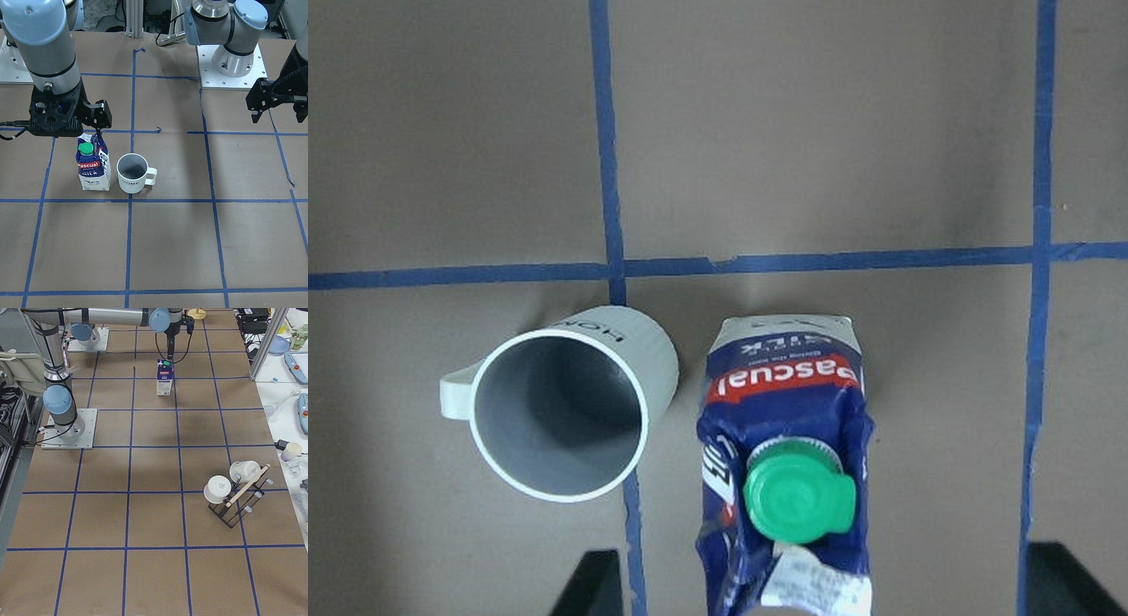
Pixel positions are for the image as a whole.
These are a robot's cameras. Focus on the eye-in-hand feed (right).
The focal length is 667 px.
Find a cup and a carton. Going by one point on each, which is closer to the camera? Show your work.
Cup: at (559, 412), depth ≈ 38.8 cm
Carton: at (786, 476), depth ≈ 23.3 cm
Comparison: 23.3 < 38.8
Closer: carton
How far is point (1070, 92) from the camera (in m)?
0.363
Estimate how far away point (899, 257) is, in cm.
38.2
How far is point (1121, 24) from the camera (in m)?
0.356
